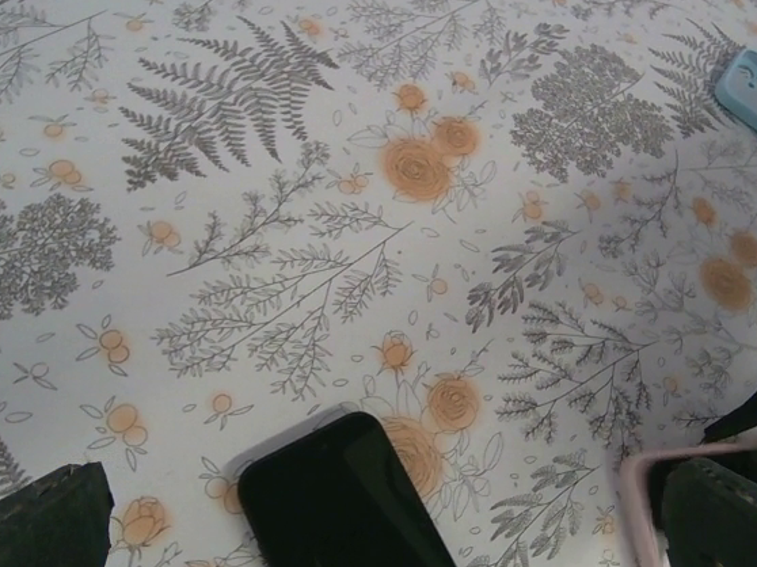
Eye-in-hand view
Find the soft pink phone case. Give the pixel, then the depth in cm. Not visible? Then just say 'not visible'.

(634, 495), 29.5 cm

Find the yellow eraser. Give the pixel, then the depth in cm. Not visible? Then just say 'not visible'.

not visible

